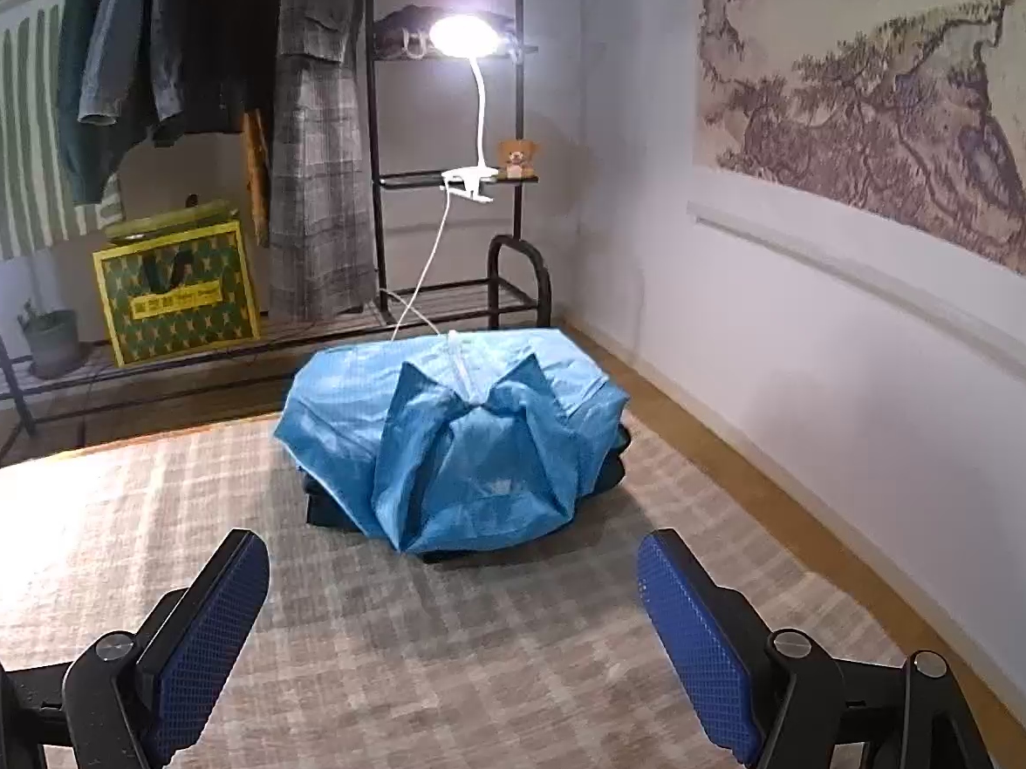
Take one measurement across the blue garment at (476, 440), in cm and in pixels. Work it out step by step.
Real span ≈ 28.7 cm
Edge pixels: (290, 451), (616, 433)
Apparent span = √((616 - 290)² + (451 - 433)²) = 326 px
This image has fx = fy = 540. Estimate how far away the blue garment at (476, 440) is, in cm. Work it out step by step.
Depth = focal length · real span / apparent span = 540 · 28.7 / 326 = 47.5 cm
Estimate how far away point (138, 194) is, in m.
1.067
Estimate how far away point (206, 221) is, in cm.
104.3
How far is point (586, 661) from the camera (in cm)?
35.4
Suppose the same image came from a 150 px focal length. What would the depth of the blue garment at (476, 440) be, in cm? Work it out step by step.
Depth = focal length · real span / apparent span = 150 · 28.7 / 326 = 13.2 cm
